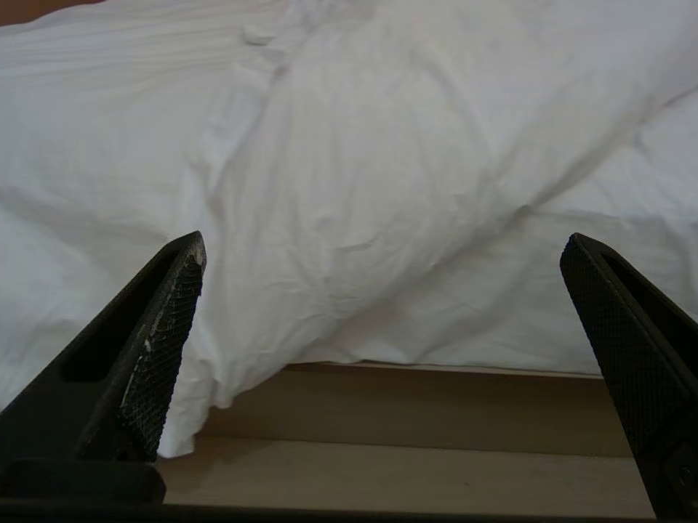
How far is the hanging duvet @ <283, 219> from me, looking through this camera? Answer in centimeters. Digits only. 42.2
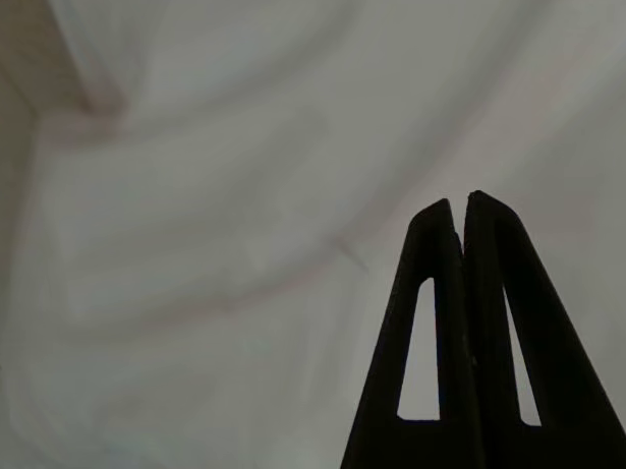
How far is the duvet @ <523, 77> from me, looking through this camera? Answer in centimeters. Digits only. 22.3
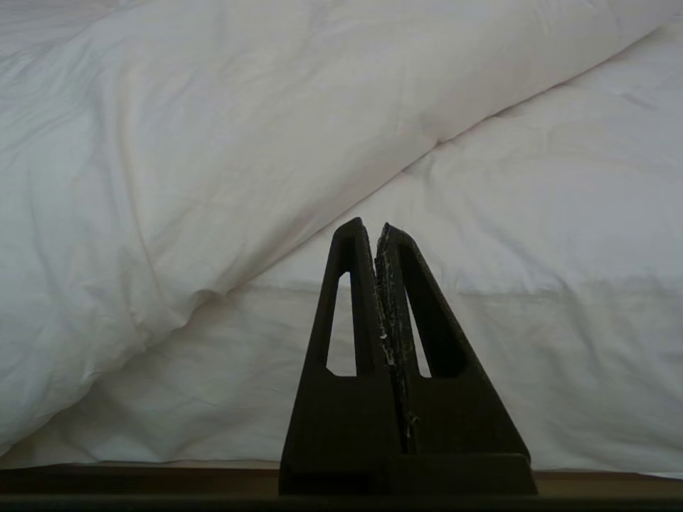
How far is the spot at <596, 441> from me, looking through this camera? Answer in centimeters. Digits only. 41.7
